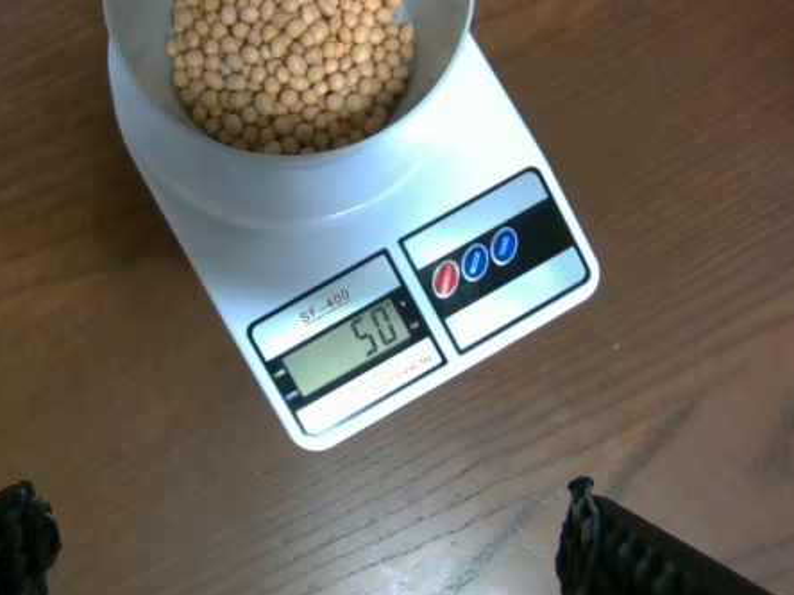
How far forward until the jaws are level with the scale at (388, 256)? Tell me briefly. Roughly 16.0cm ahead of the tips.
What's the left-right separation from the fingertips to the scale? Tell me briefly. Roughly 3.2cm to the right.
